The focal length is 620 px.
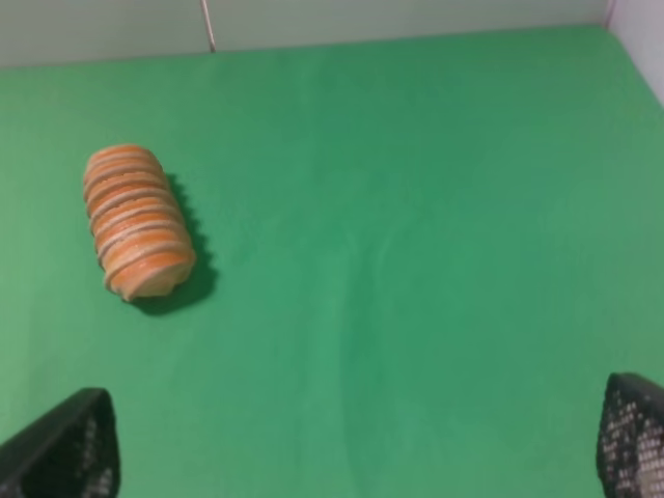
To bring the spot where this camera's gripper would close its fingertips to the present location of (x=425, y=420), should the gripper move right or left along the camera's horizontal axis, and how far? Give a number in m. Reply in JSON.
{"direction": "right", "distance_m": 0.053}

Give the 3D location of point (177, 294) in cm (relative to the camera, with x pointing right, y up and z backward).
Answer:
(-10.7, -2.9, -44.1)

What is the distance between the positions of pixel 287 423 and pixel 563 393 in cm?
17.0

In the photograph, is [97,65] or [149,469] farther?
[97,65]

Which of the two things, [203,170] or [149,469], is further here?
[203,170]

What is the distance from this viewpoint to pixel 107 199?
1.478 feet

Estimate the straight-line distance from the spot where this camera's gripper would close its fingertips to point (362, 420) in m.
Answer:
0.266

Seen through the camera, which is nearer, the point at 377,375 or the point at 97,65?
the point at 377,375

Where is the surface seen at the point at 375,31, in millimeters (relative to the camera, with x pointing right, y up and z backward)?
(47, 232, -657)

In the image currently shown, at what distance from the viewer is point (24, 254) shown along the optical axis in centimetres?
46.8

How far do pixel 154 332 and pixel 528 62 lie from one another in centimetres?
45.8

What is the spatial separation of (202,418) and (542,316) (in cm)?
23.2

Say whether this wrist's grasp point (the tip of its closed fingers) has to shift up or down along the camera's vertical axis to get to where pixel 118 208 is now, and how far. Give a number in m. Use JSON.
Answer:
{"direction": "up", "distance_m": 0.063}

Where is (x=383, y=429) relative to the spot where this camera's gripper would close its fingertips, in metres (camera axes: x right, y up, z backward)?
(0.027, -0.073, -0.252)

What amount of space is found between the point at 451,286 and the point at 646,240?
15.7cm

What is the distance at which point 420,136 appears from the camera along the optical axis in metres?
0.561

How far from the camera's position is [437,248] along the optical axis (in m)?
0.469

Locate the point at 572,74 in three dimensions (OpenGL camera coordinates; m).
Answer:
(0.239, 0.177, -0.623)

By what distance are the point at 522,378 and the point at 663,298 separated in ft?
0.413

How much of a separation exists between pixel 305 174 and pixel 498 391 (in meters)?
0.240

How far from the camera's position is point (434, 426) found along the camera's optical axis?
0.373m

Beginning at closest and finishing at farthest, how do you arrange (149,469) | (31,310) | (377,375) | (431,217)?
(149,469) → (377,375) → (31,310) → (431,217)

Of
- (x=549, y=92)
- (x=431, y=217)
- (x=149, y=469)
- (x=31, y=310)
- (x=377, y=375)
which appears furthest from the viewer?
(x=549, y=92)

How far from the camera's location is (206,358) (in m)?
0.406

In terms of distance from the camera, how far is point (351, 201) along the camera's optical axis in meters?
0.505

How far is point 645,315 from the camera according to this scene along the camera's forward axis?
0.426 m

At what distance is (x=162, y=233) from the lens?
0.428 metres
